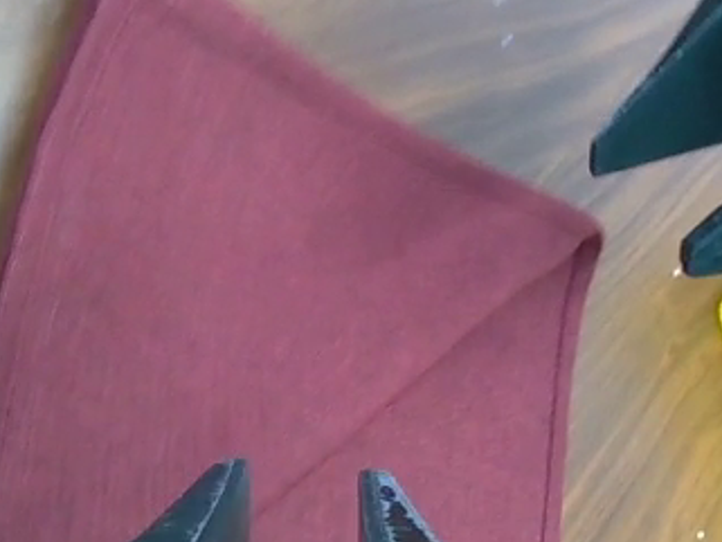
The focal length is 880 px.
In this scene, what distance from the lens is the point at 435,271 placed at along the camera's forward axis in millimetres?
338

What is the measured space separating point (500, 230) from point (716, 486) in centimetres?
21.9

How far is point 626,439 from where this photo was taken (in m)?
0.417

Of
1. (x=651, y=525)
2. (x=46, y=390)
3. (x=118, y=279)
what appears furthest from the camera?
(x=651, y=525)

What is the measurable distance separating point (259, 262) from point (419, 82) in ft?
0.387

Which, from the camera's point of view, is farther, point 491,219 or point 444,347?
point 491,219

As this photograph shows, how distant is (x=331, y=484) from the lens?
28.4cm

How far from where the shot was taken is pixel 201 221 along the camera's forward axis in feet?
0.891

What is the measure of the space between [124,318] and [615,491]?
259mm

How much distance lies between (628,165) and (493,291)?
0.244ft

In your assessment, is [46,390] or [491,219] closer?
[46,390]

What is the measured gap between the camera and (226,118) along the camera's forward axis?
0.287m

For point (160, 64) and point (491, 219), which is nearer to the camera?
point (160, 64)

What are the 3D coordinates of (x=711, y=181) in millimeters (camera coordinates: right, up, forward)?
(209, 53, 530)

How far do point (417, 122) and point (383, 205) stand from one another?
45mm

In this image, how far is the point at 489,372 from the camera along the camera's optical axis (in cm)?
34.7

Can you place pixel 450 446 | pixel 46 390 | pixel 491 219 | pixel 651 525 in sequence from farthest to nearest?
pixel 651 525 → pixel 491 219 → pixel 450 446 → pixel 46 390

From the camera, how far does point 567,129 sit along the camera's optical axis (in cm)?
42.8

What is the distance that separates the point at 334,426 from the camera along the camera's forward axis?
11.35 inches

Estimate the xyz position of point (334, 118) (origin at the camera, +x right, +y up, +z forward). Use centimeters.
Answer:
(-1.0, 5.4, 32.0)

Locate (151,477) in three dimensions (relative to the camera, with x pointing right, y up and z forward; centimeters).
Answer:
(-5.8, -5.8, 24.0)

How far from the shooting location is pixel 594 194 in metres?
0.434

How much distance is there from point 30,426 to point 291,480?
85mm
